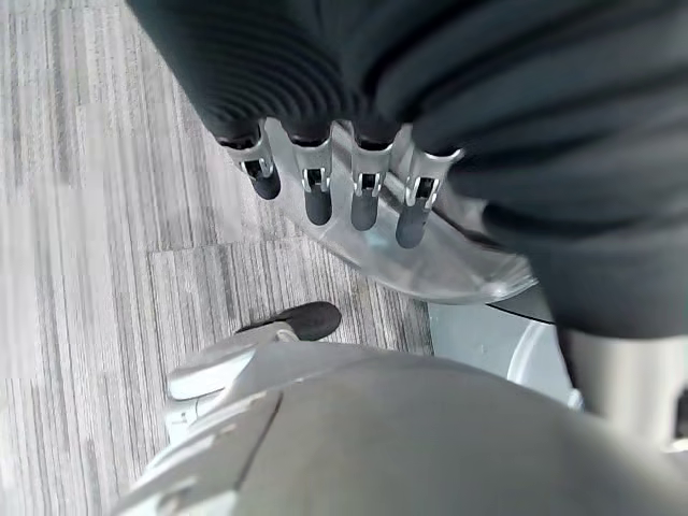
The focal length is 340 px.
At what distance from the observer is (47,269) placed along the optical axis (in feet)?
1.71

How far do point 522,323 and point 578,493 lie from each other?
345 millimetres

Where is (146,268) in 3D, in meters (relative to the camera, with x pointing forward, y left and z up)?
(0.543, 0.329, 0.015)

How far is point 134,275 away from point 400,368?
0.56 meters

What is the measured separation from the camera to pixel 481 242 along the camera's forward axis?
0.602 feet

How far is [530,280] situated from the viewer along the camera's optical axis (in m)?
0.18

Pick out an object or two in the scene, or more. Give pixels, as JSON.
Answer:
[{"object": "floor", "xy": [96, 216]}]

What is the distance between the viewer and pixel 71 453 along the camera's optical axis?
19.97 inches

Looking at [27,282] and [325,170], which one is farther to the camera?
[27,282]

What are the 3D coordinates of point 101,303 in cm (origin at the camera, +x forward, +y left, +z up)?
(52.9, 39.1, -4.1)

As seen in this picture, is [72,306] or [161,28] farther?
[72,306]

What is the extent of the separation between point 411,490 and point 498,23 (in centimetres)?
7.8

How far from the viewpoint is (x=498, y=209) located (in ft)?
0.21

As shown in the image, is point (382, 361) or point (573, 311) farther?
point (382, 361)

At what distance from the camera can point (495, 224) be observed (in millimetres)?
68

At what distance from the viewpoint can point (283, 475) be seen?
7.5cm

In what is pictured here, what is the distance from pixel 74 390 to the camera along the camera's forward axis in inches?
20.25

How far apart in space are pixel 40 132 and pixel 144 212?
0.666ft
